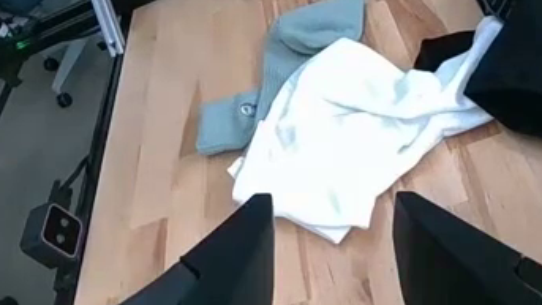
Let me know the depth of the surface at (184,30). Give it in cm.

70.6

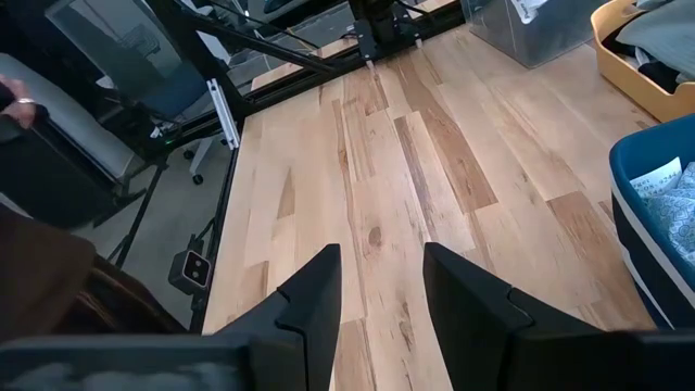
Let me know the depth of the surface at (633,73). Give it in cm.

39.7

